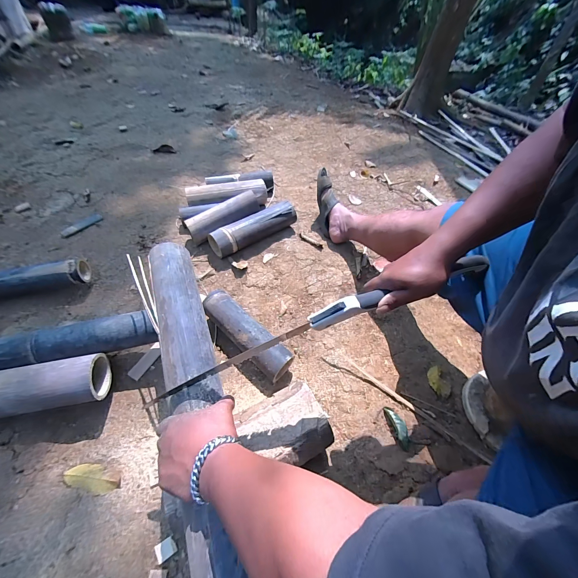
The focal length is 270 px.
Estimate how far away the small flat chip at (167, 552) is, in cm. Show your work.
Edges: (156, 557), (175, 543)
Real size ~ 4.0 cm
Size in pixels = sqrt((175 - 156)**2 + (557 - 543)**2) = 24 px
Depth = focal length * real size / size in pixels = 270 * 4.0 / 24 = 45.0 cm
